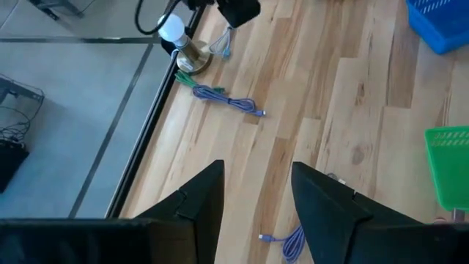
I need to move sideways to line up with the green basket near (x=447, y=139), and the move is 30 centimeters to the right.
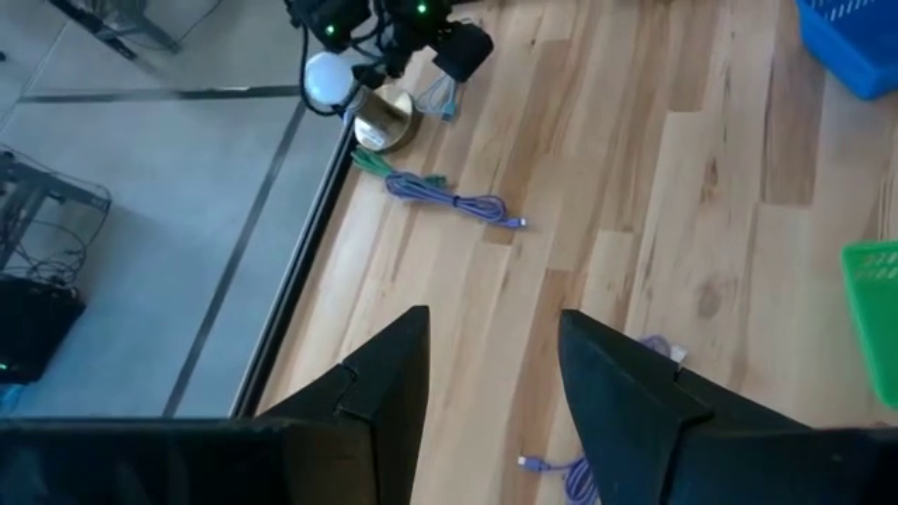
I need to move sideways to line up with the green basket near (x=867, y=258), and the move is 30 centimeters to the right.
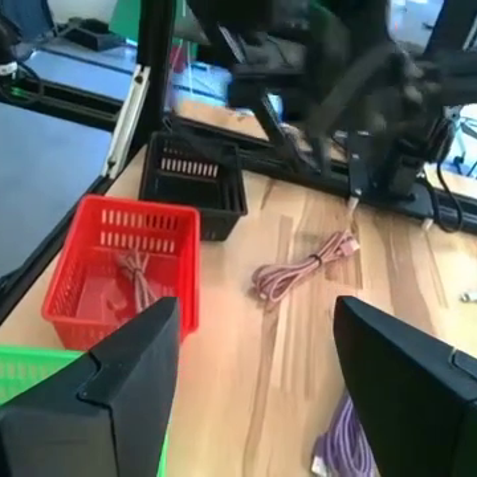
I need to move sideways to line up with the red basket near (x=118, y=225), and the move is 12 centimeters to the left.
